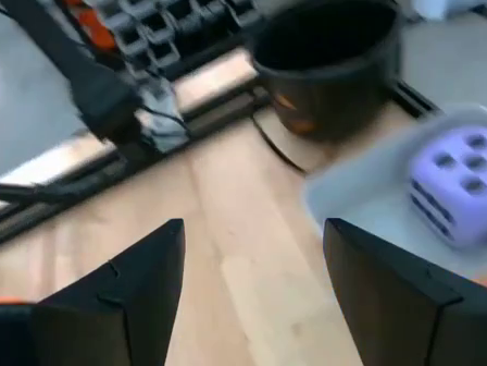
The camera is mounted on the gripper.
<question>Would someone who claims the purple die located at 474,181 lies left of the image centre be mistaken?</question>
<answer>yes</answer>
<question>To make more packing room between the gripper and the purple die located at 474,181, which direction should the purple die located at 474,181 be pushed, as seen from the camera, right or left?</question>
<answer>right</answer>
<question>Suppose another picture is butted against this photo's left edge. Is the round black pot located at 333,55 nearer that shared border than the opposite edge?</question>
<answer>no</answer>
